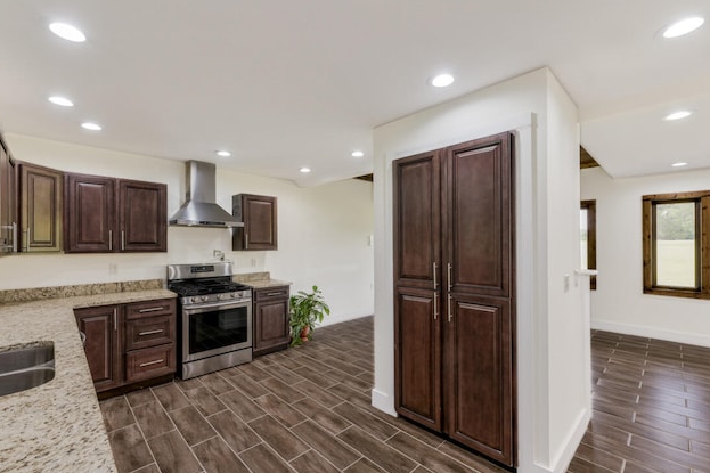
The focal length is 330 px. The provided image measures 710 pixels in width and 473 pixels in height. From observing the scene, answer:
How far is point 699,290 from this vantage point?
15.4 feet

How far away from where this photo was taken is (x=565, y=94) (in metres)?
2.28

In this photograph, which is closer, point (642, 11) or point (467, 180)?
point (642, 11)

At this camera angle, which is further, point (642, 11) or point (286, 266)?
point (286, 266)

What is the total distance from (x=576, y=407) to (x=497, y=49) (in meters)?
2.50

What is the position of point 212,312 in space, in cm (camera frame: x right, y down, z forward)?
(-164, 88, 371)

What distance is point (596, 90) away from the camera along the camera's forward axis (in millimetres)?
2266

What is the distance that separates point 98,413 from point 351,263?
5308mm

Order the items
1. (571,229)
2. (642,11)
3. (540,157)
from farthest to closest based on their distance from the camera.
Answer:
1. (571,229)
2. (540,157)
3. (642,11)

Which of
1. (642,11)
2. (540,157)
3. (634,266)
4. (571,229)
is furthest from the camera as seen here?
(634,266)

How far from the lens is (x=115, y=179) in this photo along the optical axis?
3.46 metres

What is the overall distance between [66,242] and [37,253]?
262 millimetres

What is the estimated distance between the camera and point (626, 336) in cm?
503

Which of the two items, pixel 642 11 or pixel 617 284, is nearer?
pixel 642 11

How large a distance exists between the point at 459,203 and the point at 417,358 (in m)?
1.24

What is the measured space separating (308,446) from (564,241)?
2323mm

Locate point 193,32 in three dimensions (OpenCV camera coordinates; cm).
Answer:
(-82, -103, 163)

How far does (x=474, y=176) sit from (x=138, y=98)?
2.46 meters

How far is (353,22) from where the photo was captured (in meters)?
1.58

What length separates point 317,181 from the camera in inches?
205

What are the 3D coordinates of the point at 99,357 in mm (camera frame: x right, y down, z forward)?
(-2402, 1136, 3030)

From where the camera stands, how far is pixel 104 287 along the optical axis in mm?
3559

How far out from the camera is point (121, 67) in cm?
195
